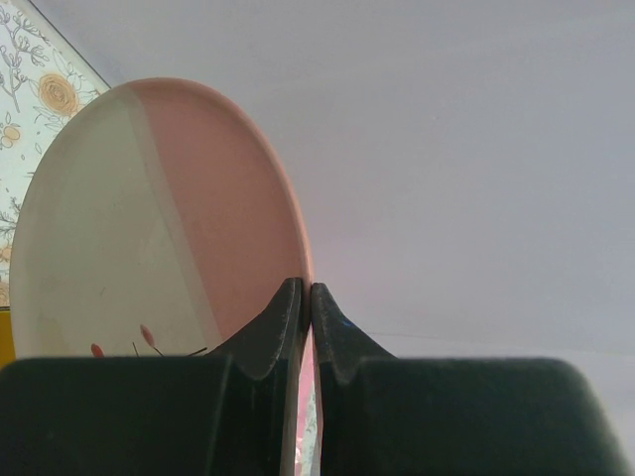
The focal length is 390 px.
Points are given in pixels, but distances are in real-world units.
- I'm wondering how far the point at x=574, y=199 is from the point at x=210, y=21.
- That's roughly 47.7 centimeters.
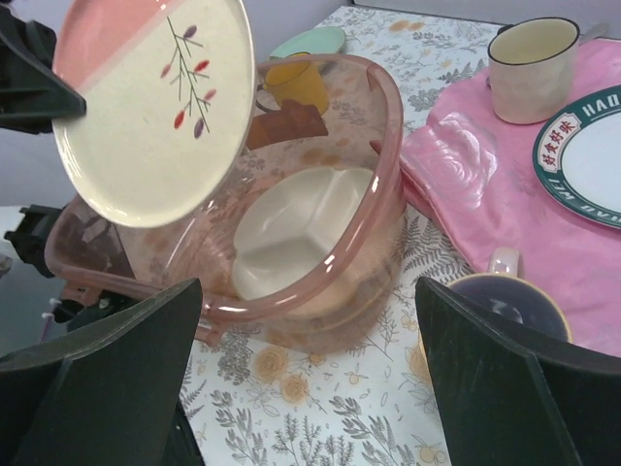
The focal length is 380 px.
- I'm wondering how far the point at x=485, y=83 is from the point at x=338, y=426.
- That's roughly 46.9 centimeters.
